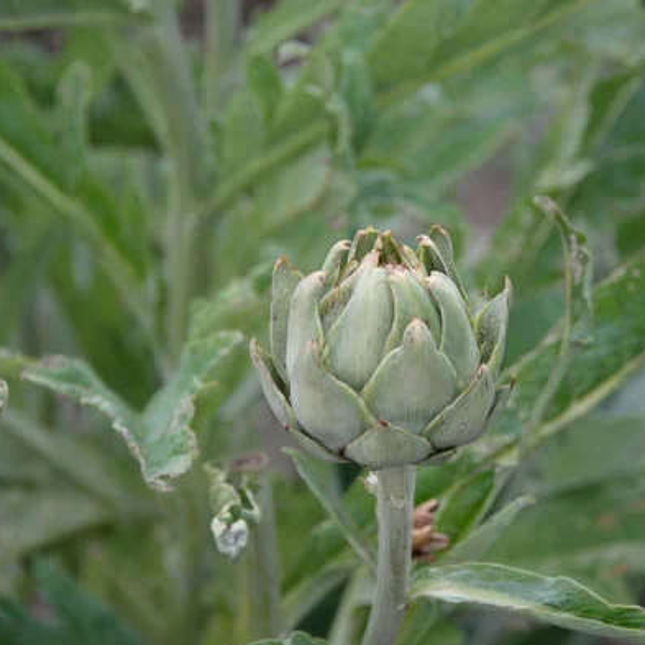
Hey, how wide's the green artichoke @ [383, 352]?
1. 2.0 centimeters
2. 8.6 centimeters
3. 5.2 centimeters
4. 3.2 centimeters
2
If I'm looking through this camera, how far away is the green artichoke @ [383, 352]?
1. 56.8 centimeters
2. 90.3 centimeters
1
